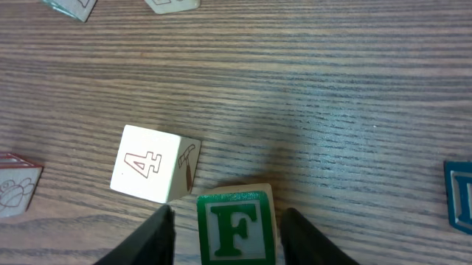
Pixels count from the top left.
### From the camera's view, which side of the gripper, right or left, is opposite the side the blue end block at pixel column 458, row 169 is on?
Left

### Suppose the frame were flipped horizontally; would the blue end block at pixel column 458, row 169 then be leftward of the cream cube at pixel column 155, row 168?
Yes

